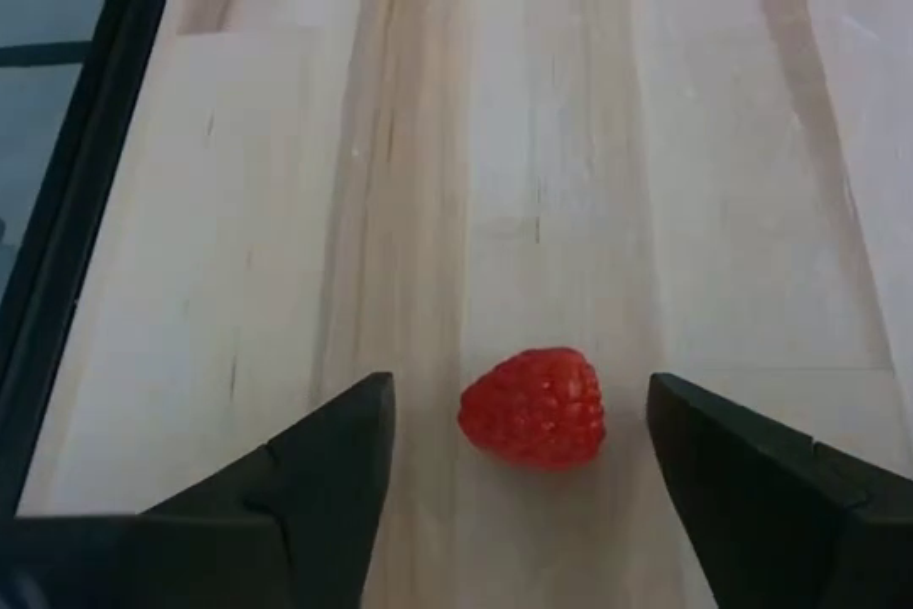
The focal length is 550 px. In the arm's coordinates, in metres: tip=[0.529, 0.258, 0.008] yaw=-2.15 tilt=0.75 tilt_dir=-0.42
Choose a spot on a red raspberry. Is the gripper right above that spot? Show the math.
Red raspberry: at (530, 416)
Going straight down, the gripper lands at: (537, 396)
Offset right in the image: about -0.002 m
Offset up in the image: about -0.005 m
Image right, in the arm's axes = (cos(yaw), sin(yaw)) = (cos(-2.15), sin(-2.15)) = (-0.547, -0.837)
Image up, in the arm's axes = (-sin(yaw), cos(yaw)) = (0.837, -0.547)
Move = offset right * image right + offset up * image up = -0.002 * (-0.547, -0.837) + (-0.005) * (0.837, -0.547) = (-0.003, 0.004) m
New position = tip + move = (0.529, 0.258) + (-0.003, 0.004) = (0.526, 0.262) m
Length of the move = sqrt((-0.003)^2 + 0.004^2) = 0.005 m
Lined up (within 0.02 m)? 0.005 < 0.02, so yes
